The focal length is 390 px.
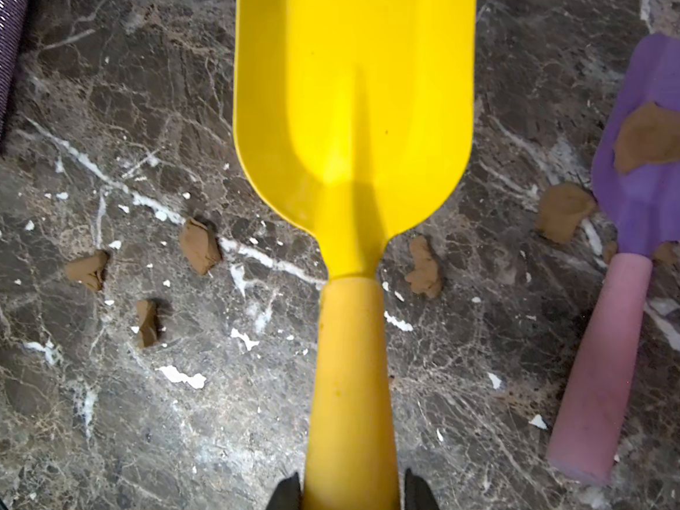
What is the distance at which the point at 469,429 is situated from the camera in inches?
7.99

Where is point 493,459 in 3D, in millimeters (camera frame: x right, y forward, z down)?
(80, 199, 99)

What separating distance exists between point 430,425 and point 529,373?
0.190ft

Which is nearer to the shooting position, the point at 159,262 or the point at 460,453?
the point at 460,453

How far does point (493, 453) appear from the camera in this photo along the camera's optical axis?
0.20m

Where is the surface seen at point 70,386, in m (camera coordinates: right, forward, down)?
(-0.172, 0.250, 0.079)

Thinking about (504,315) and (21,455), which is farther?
(21,455)

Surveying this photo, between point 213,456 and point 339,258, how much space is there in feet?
0.59

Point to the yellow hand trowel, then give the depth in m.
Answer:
(355, 94), 0.122 m

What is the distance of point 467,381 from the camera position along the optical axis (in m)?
0.21

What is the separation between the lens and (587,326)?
20.0 centimetres

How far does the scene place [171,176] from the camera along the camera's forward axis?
0.26 meters

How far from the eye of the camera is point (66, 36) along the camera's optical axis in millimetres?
290

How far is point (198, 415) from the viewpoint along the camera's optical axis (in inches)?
9.12

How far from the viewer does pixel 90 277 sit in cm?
25.2

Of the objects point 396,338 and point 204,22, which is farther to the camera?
point 204,22

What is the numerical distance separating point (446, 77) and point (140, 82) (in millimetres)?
235

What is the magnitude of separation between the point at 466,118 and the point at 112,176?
24.2 cm
